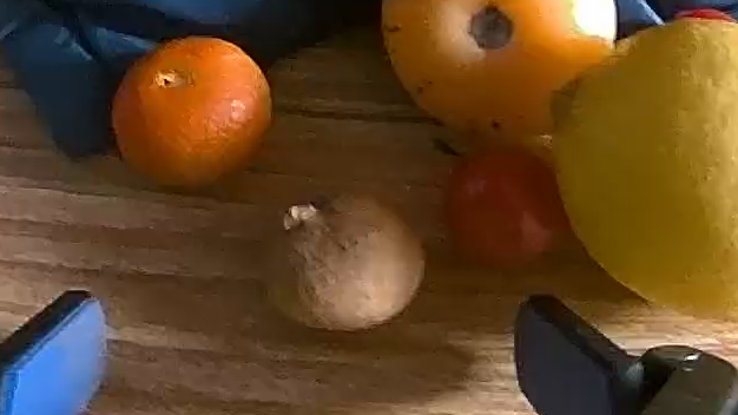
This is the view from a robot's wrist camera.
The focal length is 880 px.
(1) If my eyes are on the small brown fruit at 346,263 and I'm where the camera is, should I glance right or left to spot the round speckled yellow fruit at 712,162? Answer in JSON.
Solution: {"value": "right"}
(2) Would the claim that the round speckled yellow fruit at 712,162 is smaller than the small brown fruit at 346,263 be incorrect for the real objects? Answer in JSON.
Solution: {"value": "yes"}
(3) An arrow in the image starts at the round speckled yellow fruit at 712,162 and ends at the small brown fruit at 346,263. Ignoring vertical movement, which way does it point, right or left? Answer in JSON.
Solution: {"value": "left"}
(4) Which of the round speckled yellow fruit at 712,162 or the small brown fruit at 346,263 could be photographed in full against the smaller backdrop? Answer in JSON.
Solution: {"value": "the small brown fruit"}
